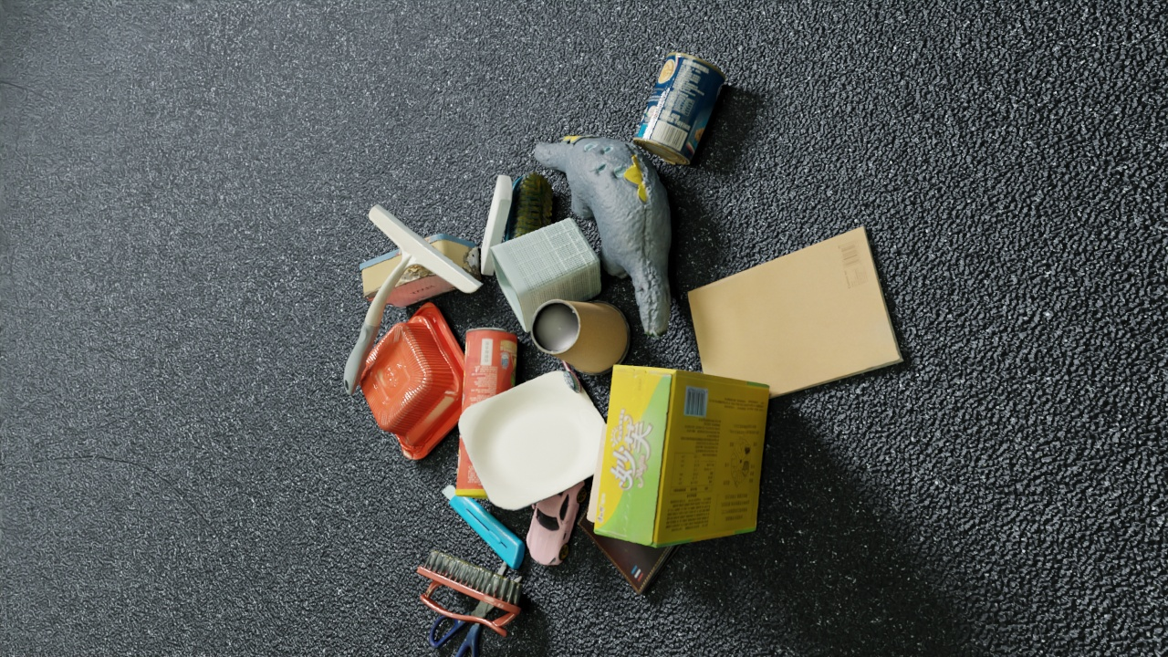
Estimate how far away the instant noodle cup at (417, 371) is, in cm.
117.0
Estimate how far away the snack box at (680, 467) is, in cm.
81.6
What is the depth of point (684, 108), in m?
0.957
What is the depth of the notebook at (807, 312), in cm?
89.6
